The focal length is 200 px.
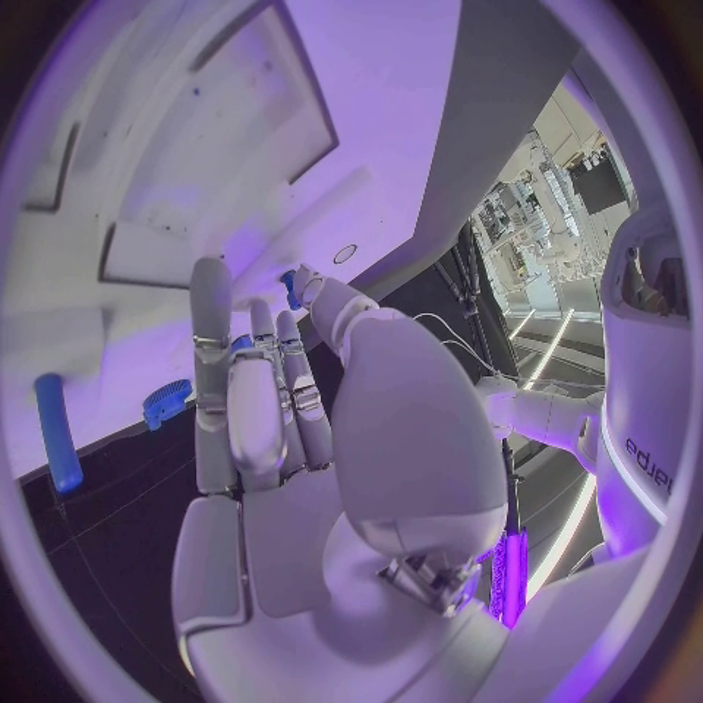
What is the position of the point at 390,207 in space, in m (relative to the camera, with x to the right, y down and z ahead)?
(0.036, -0.090, 0.137)

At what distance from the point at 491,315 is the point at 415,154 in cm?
153.3

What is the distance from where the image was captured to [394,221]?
16.7cm

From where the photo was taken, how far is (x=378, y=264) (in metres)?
0.263

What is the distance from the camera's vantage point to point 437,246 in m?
0.402

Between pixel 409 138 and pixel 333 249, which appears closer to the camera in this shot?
pixel 409 138

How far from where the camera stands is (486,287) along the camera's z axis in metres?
1.240

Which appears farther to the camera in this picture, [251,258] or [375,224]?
[375,224]

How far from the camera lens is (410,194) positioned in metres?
0.135

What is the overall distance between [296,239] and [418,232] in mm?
193

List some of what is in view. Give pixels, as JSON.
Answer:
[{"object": "gear", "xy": [164, 400]}, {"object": "blue peg", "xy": [59, 431]}]

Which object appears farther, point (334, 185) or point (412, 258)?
point (412, 258)

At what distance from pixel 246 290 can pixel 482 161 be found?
0.235 m

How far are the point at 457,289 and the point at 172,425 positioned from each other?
114.0 cm

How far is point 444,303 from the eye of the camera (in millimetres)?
644

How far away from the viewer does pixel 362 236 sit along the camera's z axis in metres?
0.156

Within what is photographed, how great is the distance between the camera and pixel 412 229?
21.0 centimetres

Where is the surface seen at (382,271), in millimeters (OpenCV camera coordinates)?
(65, -107, 322)
